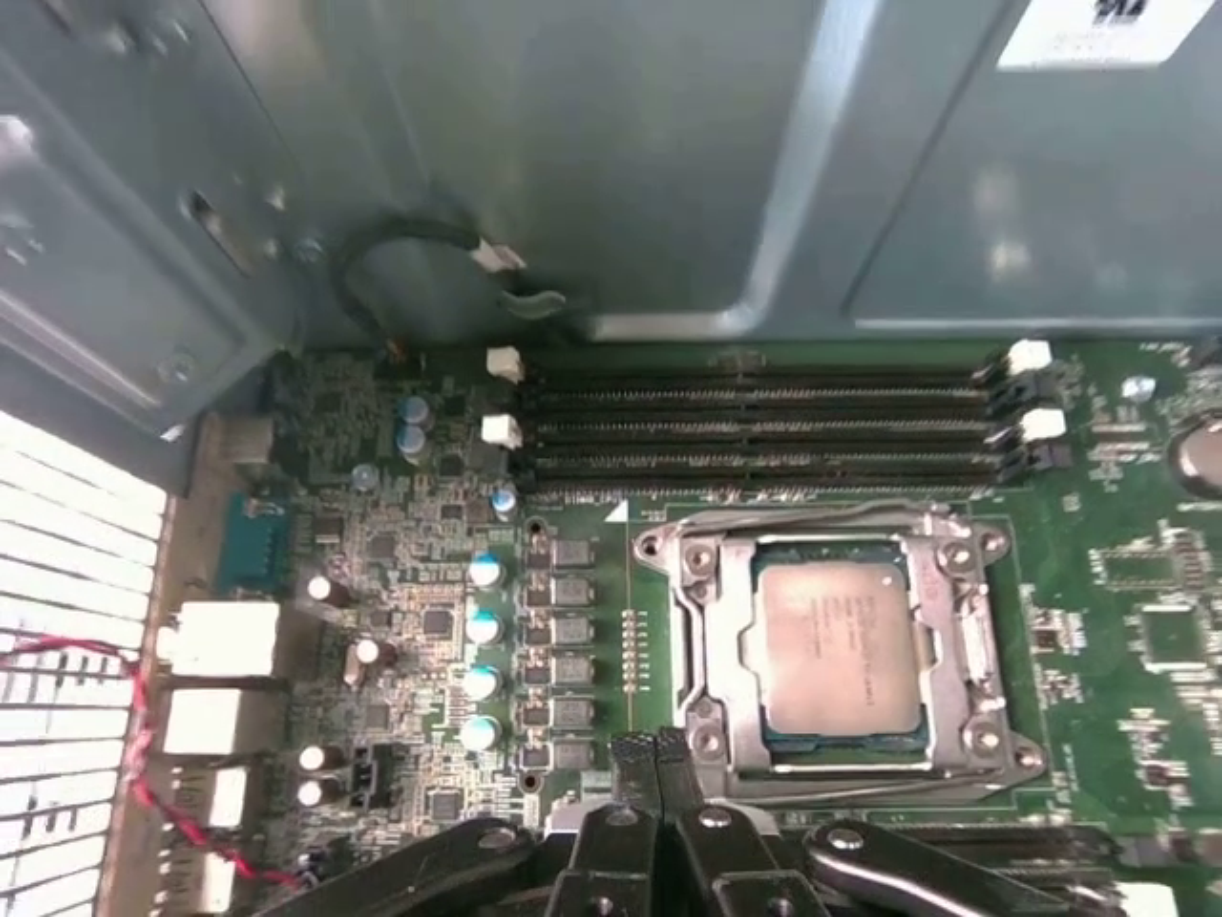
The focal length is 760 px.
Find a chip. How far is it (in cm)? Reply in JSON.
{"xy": [837, 677], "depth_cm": 19.1}
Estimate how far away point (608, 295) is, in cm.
21.5
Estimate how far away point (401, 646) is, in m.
0.203
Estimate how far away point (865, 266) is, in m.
0.195
